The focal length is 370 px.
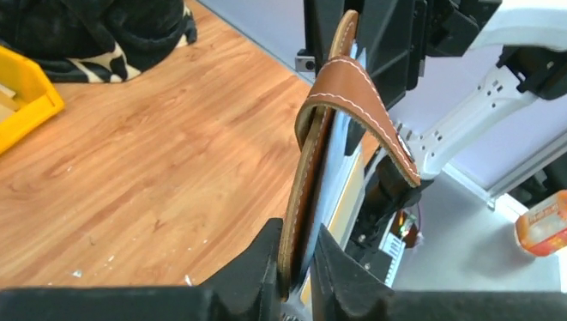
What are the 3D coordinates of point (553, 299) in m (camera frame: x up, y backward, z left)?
(-0.013, -0.033, -0.025)

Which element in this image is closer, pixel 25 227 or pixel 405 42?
pixel 405 42

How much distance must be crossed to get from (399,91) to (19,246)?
1.554ft

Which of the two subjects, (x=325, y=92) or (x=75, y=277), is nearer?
(x=325, y=92)

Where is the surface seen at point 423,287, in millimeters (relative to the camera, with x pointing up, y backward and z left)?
(-226, -639, -250)

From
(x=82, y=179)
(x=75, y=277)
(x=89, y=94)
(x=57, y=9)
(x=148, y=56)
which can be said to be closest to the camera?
(x=75, y=277)

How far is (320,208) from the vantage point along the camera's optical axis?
116mm

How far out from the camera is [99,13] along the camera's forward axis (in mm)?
575

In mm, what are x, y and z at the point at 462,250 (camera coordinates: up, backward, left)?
(-185, -739, -371)

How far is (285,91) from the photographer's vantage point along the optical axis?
83.8 cm

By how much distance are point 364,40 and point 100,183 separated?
48.3 centimetres

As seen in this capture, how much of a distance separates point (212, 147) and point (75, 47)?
0.265 m

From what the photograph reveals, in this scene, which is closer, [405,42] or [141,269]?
[405,42]

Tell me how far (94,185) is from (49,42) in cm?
24.7

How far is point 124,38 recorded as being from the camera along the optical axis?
640 millimetres

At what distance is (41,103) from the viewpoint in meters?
0.538

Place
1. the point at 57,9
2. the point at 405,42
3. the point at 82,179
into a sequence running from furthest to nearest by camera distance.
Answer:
the point at 57,9, the point at 82,179, the point at 405,42

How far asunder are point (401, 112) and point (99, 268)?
0.745 metres

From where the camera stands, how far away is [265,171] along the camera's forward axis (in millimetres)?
670

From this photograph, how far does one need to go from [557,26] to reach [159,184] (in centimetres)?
54.1

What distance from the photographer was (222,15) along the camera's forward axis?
100.8 centimetres

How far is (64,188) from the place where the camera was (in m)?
0.515

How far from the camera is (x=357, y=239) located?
64.5cm
